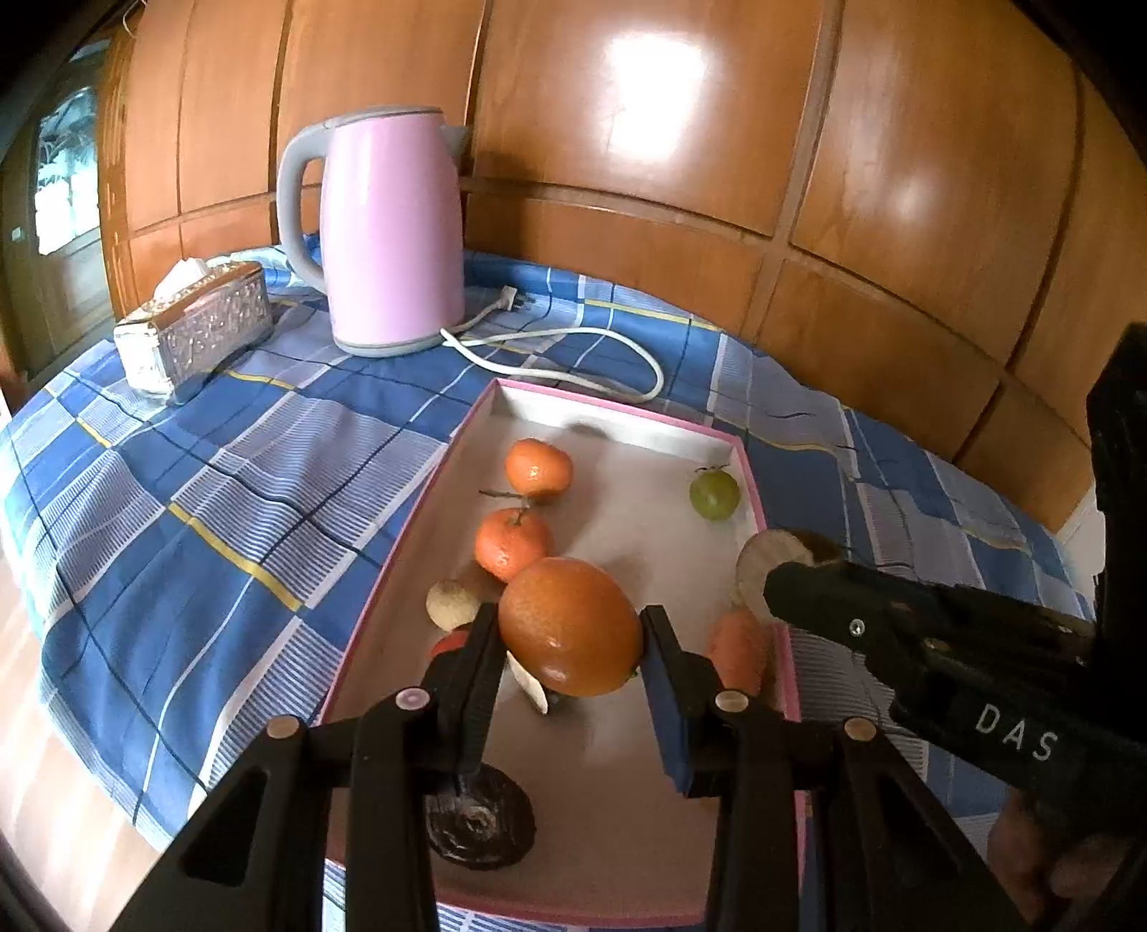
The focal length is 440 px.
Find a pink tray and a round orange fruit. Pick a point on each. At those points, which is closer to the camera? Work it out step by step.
Pink tray: pixel (623, 852), depth ~ 13.3 cm
Round orange fruit: pixel (539, 470), depth ~ 24.6 cm
Comparison: 13.3 < 24.6
Answer: pink tray
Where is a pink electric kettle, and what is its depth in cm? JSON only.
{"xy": [388, 273], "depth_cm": 33.4}
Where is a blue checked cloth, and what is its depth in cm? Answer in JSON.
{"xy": [197, 555], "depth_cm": 19.5}
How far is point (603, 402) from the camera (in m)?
0.31
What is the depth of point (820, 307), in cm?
42.7
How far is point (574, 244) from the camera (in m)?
0.46
